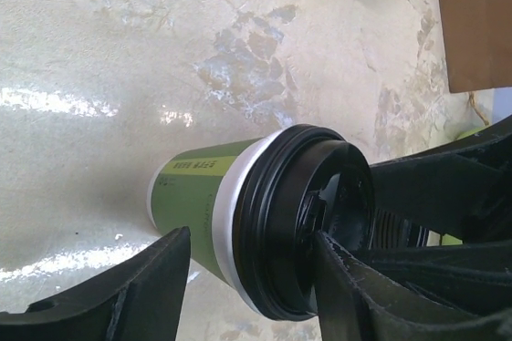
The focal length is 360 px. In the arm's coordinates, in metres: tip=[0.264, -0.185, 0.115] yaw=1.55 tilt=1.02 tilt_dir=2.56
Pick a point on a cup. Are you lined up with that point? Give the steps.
Cup: pixel (195, 201)
Spot straight below the gripper: (249, 239)
Gap right in the picture: about -0.010 m
Gap up in the picture: about 0.015 m
Picture right, in the arm's axes = (cos(yaw), sin(yaw)) = (cos(1.55), sin(1.55)) = (0.021, 1.000)
Picture up, in the arm's axes = (-sin(yaw), cos(yaw)) = (-1.000, 0.021)
Move = gap right * picture right + gap up * picture up = -0.010 * (0.021, 1.000) + 0.015 * (-1.000, 0.021) = (-0.015, -0.010) m
Target = tip + move = (0.264, -0.185) + (-0.015, -0.010) = (0.249, -0.195) m
Distance to move = sqrt((-0.015)^2 + (-0.010)^2) = 0.018 m
Lined up (within 0.02 m)? 0.018 < 0.02, so yes
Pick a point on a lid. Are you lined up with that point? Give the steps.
Lid: pixel (292, 219)
Spot straight below the gripper: (249, 239)
Gap right in the picture: about 0.002 m
Gap up in the picture: about 0.011 m
Picture right, in the arm's axes = (cos(yaw), sin(yaw)) = (cos(1.55), sin(1.55)) = (0.021, 1.000)
Picture up, in the arm's axes = (-sin(yaw), cos(yaw)) = (-1.000, 0.021)
Move = gap right * picture right + gap up * picture up = 0.002 * (0.021, 1.000) + 0.011 * (-1.000, 0.021) = (-0.011, 0.002) m
Target = tip + move = (0.264, -0.185) + (-0.011, 0.002) = (0.253, -0.183) m
Distance to move = sqrt((-0.011)^2 + 0.002^2) = 0.011 m
Lined up (within 0.02 m)? 0.011 < 0.02, so yes
